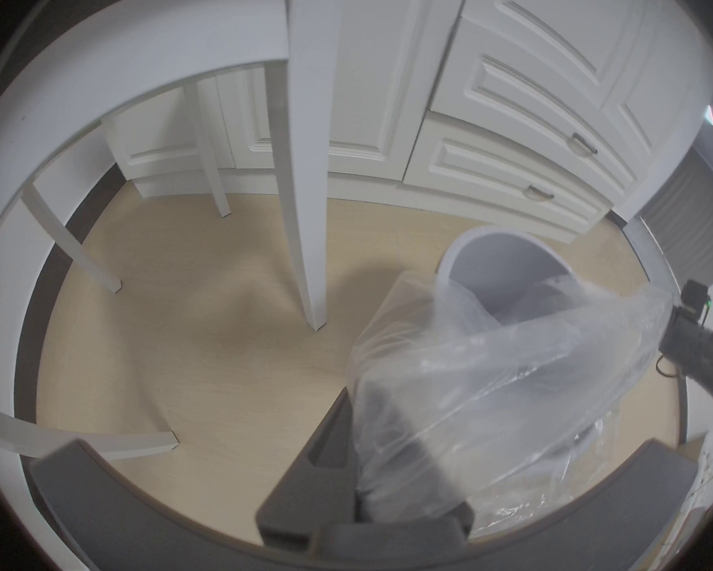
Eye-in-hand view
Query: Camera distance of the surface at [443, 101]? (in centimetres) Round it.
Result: About 28 cm.
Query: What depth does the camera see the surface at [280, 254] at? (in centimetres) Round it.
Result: About 42 cm.
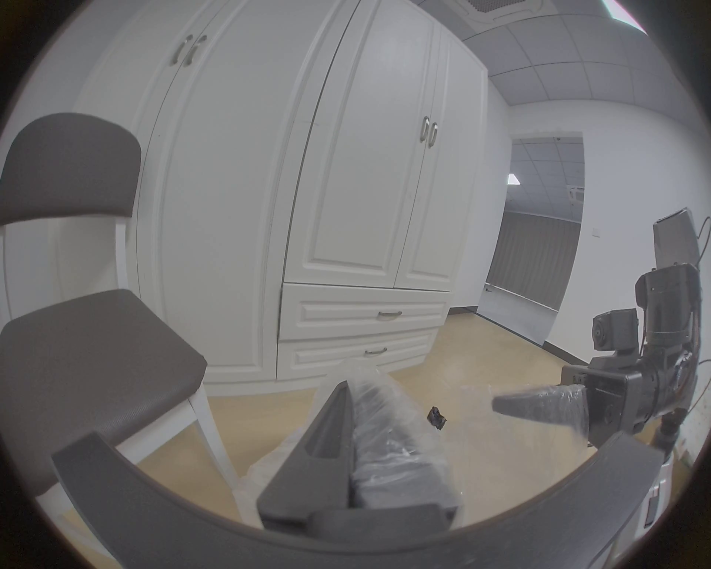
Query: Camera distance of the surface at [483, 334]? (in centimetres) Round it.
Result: About 159 cm.
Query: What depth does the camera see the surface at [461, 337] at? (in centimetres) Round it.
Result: About 145 cm.
